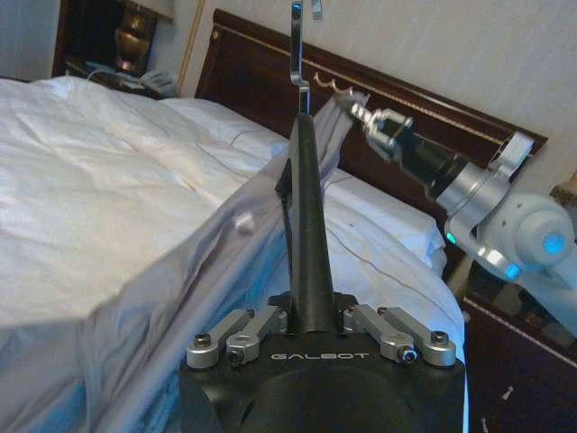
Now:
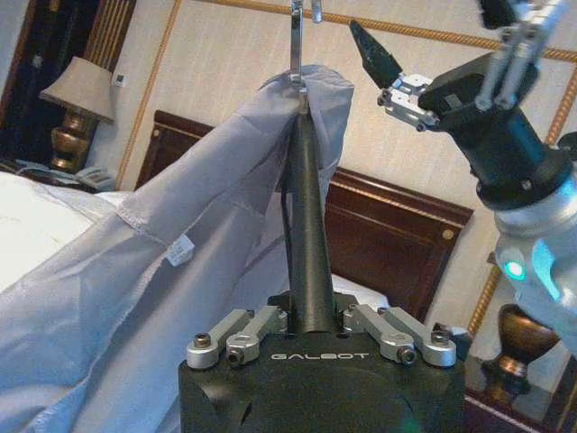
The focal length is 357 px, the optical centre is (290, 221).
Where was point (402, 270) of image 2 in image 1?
hidden
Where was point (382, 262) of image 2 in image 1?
hidden
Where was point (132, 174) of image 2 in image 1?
[192, 81]
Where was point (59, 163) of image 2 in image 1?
[124, 66]
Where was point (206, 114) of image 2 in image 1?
[266, 14]
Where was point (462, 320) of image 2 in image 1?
hidden
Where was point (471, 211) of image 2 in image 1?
[545, 139]
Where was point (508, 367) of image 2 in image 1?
hidden
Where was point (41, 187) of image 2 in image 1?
[114, 93]
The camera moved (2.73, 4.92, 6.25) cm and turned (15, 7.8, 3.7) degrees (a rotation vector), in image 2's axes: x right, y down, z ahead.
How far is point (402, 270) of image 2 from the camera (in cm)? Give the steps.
Match in image 1: hidden, so can't triangulate
Depth: about 173.2 cm
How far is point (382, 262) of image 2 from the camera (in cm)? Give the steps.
Match in image 1: hidden, so can't triangulate
Depth: about 176.4 cm
